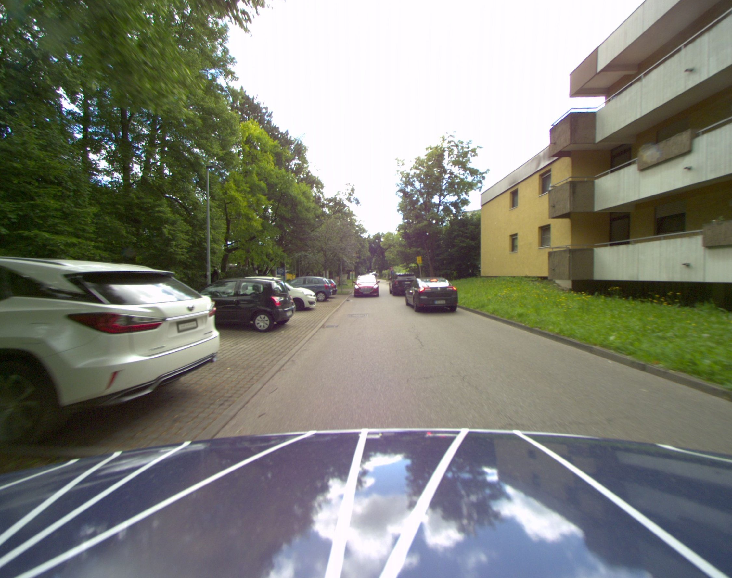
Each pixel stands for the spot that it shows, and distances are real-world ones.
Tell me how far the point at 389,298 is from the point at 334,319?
9.39m

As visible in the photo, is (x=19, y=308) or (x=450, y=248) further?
(x=450, y=248)

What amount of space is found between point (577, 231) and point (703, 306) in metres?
4.88

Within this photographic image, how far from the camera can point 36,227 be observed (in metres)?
10.4

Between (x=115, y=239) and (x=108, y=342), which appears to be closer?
(x=108, y=342)

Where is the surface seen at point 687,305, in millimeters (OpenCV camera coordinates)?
(10603, 543, 9798)

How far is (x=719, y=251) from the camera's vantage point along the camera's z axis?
758 cm

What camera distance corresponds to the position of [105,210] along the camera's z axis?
1363cm

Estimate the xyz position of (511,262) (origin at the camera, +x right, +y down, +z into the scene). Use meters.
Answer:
(9.18, -1.71, 18.66)

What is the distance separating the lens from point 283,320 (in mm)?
8262

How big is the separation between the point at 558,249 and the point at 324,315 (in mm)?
10325

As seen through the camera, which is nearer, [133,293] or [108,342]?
[108,342]

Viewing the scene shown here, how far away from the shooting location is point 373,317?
39.1 feet

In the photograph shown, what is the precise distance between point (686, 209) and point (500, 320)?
7.37m

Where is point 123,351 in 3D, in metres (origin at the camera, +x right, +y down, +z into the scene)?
(-2.21, 0.57, 2.71)

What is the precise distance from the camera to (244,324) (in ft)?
26.2

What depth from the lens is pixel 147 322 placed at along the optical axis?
2949mm

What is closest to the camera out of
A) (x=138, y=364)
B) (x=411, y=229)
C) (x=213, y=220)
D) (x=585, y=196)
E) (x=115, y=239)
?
(x=138, y=364)

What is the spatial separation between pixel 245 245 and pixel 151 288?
71.7 feet

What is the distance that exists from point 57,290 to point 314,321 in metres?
8.36

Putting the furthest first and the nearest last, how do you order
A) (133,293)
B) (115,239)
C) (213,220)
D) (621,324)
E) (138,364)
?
1. (213,220)
2. (115,239)
3. (621,324)
4. (133,293)
5. (138,364)

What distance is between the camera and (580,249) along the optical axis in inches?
511

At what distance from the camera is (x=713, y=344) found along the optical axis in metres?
5.09
